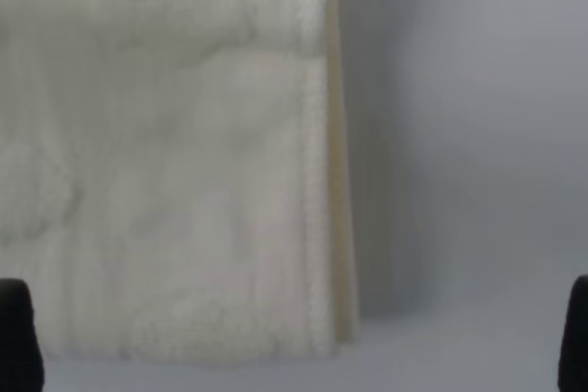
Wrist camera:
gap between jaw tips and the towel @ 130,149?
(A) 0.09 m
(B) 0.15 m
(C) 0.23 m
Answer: (A) 0.09 m
